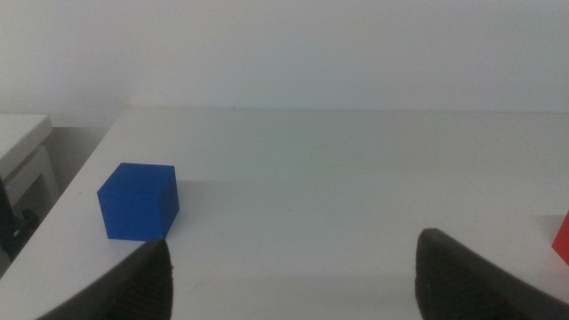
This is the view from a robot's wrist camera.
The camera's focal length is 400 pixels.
**Question:** check: width of the blue cube < 9.8 cm?
**Answer:** Yes.

**Question:** distance from camera to the blue cube? Tell me briefly.
**Answer:** Looks like 34.4 cm.

